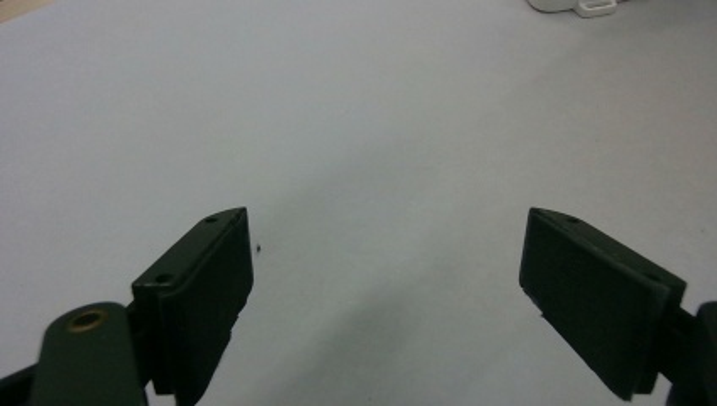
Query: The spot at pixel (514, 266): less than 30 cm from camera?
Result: Yep
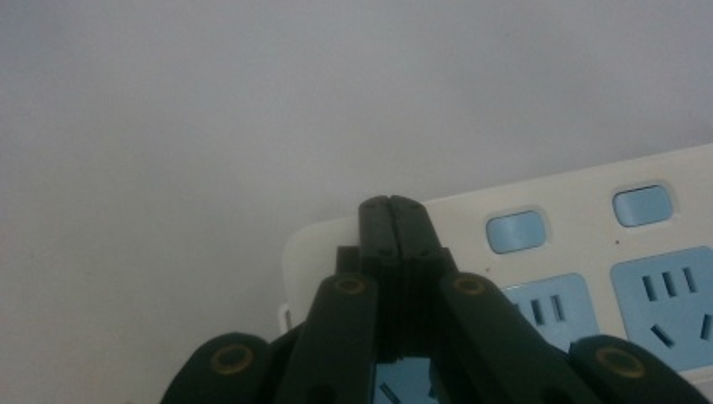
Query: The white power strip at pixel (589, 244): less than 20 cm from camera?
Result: Yep
